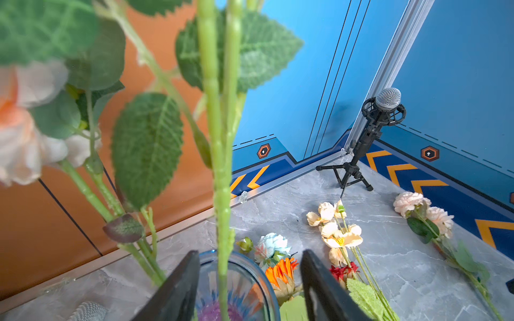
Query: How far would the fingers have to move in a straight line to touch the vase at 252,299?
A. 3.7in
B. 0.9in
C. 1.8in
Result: A
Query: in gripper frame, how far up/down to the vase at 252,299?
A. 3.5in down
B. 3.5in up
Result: A
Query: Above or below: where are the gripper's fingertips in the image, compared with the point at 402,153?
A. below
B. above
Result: A
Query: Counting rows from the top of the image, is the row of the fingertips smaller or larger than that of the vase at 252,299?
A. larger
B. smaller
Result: B
